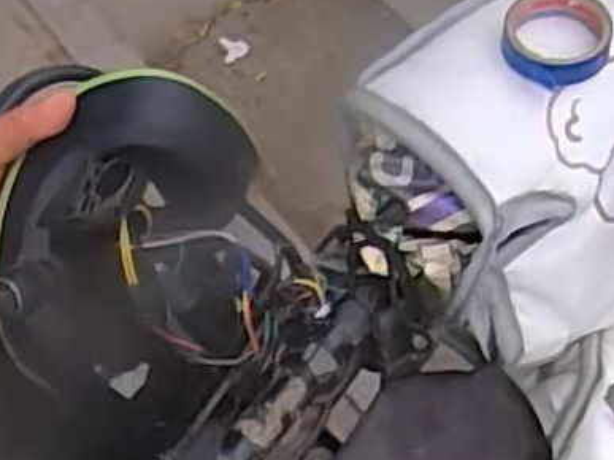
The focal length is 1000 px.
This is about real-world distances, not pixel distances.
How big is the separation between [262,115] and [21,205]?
128.8cm

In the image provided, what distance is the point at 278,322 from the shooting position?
0.496 m

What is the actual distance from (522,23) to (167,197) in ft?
0.646

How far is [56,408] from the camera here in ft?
2.584

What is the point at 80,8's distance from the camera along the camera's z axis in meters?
1.779

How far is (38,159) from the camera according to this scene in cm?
48.0

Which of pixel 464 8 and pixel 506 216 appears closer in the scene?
pixel 506 216

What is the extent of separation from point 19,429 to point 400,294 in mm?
418

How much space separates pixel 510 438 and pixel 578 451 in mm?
51

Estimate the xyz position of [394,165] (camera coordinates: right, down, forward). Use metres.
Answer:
(0.042, -0.031, 0.476)

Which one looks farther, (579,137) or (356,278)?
(356,278)

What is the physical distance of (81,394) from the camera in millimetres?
789

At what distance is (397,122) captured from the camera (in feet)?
1.538

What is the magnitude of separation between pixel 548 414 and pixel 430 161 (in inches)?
7.70

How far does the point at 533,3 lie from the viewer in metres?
0.483

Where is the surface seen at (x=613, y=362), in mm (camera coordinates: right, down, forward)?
(172, 74, 564)

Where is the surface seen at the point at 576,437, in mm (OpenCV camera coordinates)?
(149, 114, 555)

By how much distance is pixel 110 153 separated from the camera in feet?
1.545

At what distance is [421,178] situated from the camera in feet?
1.557

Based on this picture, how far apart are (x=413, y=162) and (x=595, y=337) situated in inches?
7.22
